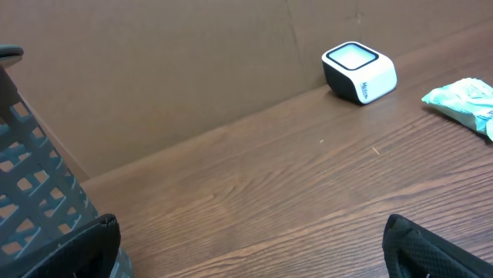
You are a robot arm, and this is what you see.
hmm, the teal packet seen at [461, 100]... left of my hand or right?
right
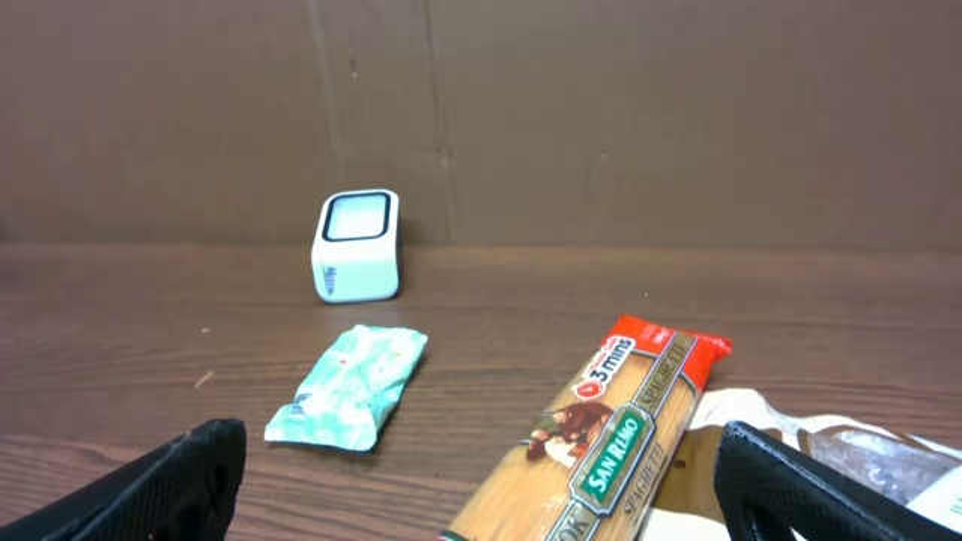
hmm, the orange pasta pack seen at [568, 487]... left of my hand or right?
right
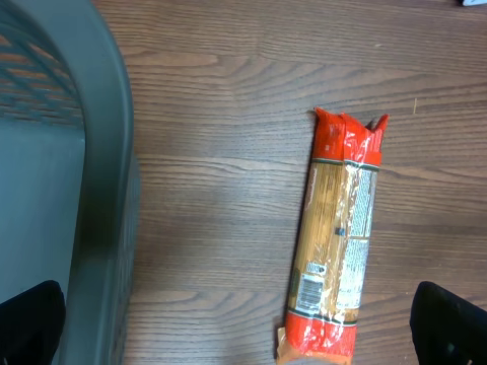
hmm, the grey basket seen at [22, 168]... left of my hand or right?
left
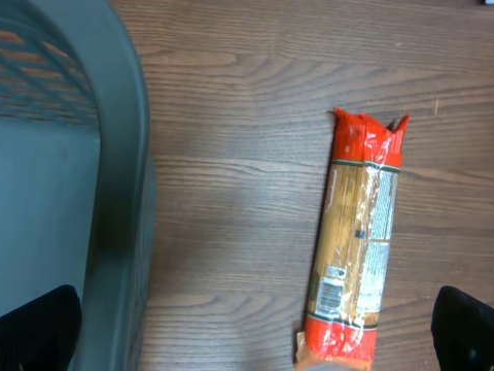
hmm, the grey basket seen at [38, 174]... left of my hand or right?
left
